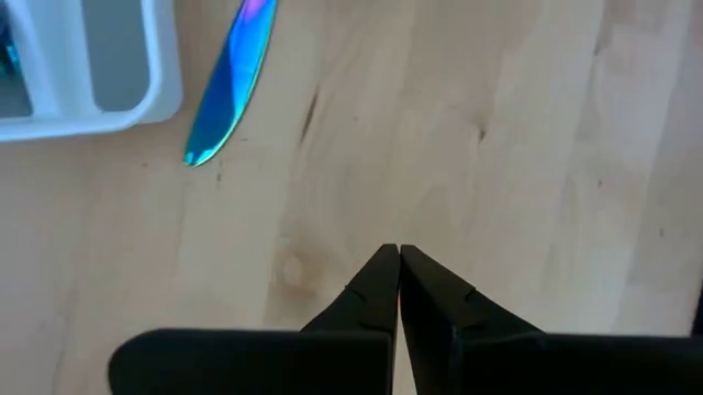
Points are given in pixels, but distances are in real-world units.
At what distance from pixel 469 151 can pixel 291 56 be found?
104mm

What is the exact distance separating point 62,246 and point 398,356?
0.182 metres

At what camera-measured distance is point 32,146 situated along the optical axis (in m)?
0.170

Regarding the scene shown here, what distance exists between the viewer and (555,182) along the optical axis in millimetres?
192

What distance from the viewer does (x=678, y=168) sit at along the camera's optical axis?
0.196 m

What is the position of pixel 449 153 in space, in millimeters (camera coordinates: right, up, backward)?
(50, 26, -188)

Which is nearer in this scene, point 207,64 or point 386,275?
point 386,275

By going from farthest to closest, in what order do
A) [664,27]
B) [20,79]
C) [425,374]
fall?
[664,27] → [20,79] → [425,374]

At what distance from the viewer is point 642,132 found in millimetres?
193

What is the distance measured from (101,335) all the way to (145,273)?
0.040 m

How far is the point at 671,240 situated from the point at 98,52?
0.317 metres

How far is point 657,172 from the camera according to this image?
196 mm

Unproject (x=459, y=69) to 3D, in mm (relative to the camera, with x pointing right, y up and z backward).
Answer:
(55, 69, -185)

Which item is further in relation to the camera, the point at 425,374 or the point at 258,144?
the point at 258,144

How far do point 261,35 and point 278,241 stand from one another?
0.340 ft

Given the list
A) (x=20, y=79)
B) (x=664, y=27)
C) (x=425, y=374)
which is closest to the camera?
(x=425, y=374)

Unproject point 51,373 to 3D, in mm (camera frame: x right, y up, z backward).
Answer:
(-155, -88, -180)

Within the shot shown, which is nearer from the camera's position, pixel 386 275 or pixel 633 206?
pixel 386 275

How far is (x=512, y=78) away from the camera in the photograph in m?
0.187

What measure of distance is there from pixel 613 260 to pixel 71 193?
0.289 metres

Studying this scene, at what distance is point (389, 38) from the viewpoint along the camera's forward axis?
0.594 feet

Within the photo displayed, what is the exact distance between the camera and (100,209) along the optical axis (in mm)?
175

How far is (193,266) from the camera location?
18.1 cm
